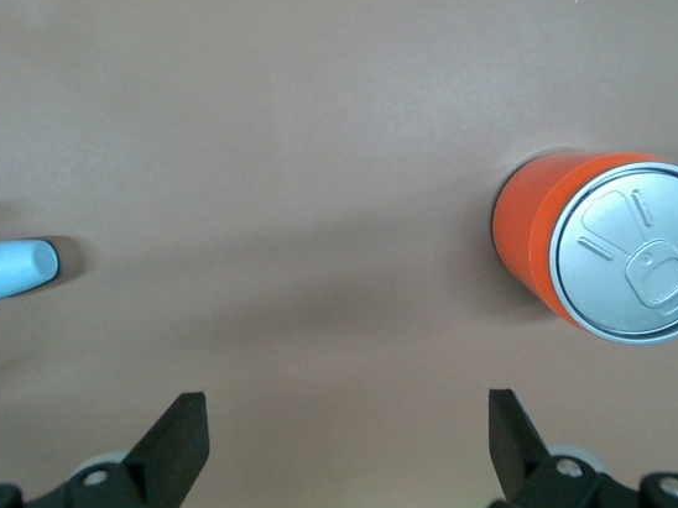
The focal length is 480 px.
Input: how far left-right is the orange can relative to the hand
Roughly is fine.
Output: Right: 23 cm.
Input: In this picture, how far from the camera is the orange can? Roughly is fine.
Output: 42 cm.
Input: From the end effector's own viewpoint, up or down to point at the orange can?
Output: Up.
